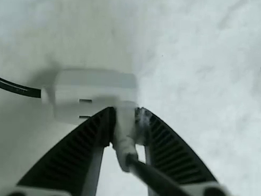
- Estimate depth: the spot at pixel (x=205, y=174). Give it in mm. Return JSON.
- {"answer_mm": 90}
- In terms of depth, which comes first from the camera: the spot at pixel (x=215, y=190) or the spot at pixel (x=92, y=124)? Return JSON.
- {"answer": "spot at pixel (x=215, y=190)"}
- Which one is more in the foreground, the spot at pixel (x=187, y=190) or the spot at pixel (x=85, y=155)? Return JSON.
- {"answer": "spot at pixel (x=187, y=190)"}
- Say the depth of the spot at pixel (x=190, y=153). Give it in mm. Return JSON.
- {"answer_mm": 100}
- I want to know how far the spot at pixel (x=64, y=149) is from the camera. Give it in mm. Return JSON.
- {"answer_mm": 100}
